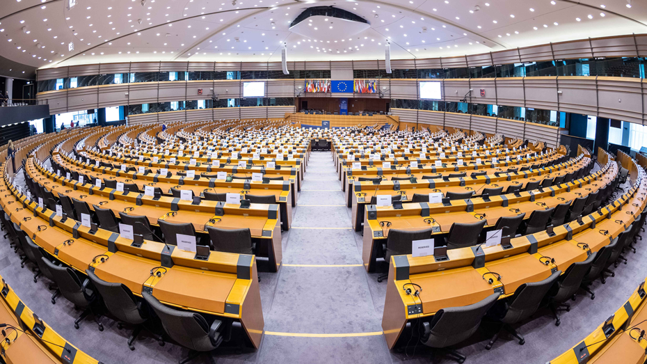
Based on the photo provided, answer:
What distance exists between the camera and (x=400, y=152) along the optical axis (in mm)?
16609

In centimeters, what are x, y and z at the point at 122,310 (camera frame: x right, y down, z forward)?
(-254, 161, 376)

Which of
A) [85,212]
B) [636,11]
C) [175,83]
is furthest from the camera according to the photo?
[175,83]

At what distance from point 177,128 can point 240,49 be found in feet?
36.1

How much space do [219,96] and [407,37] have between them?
23.3 metres

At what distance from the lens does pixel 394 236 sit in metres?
5.15

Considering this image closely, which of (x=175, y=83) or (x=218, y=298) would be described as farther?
(x=175, y=83)

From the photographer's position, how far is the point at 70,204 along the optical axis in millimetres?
7230

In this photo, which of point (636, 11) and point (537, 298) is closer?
point (537, 298)

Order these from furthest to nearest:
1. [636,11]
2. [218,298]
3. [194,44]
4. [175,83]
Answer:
[175,83]
[194,44]
[636,11]
[218,298]

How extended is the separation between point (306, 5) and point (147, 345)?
26014 millimetres

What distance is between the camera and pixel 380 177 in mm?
8484

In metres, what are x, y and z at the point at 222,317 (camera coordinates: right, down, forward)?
(-1.25, 1.67, 3.70)

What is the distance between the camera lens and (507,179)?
9781 mm

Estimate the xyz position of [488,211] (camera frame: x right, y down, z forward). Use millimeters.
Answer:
(3745, 681, 6789)

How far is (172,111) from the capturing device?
1377 inches

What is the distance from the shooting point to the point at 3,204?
7137mm

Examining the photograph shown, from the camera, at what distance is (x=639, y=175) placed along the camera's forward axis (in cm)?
1079

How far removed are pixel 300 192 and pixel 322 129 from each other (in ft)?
66.0

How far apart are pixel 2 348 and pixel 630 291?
877 cm

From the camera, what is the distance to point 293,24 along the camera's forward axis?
2725 cm

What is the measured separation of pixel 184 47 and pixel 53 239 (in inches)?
1167

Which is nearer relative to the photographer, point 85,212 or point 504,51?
point 85,212
